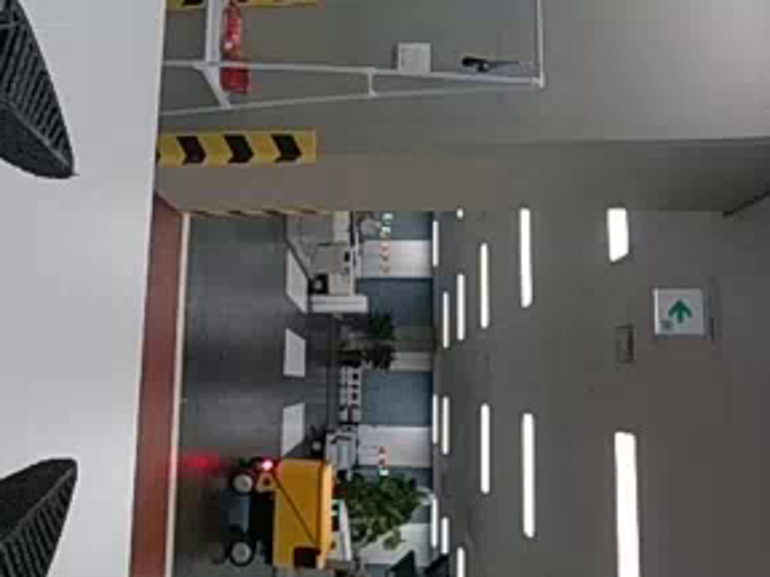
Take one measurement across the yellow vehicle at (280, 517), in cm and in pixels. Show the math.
True size ≈ 70.9 cm
Edge pixels: (280, 463), (280, 564)
Size in the image = 564 − 463 = 101 px
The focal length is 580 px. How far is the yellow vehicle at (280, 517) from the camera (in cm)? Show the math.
Depth = focal length × true size / size in the image = 580 × 70.9 / 101 = 407.1 cm
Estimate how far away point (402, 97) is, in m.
2.15
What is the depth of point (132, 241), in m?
0.54
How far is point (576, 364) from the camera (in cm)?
489.3
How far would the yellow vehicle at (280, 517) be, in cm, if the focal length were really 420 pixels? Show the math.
Depth = focal length × true size / size in the image = 420 × 70.9 / 101 = 294.8 cm
